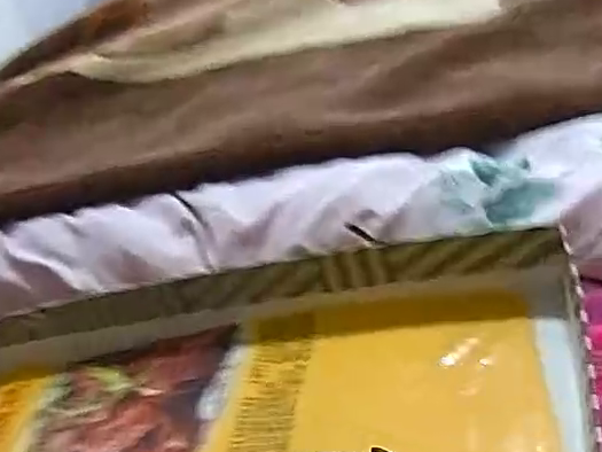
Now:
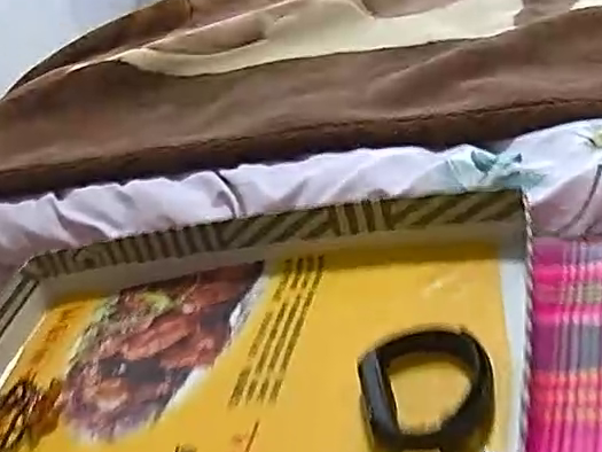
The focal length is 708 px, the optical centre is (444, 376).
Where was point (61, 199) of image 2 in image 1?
[9, 235]
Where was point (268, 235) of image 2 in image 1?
[243, 294]
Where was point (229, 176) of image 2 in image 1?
[193, 199]
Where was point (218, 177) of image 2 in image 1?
[180, 201]
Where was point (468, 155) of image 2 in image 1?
[467, 162]
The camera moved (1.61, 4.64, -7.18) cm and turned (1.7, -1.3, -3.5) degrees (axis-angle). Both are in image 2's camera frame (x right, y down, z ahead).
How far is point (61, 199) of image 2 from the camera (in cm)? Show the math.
In image 1: (9, 235)
Lens distortion: too large to triangulate
Depth ≈ 64.0 cm
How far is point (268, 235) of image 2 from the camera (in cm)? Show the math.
In image 1: (243, 294)
Lens distortion: too large to triangulate
Depth ≈ 38.6 cm
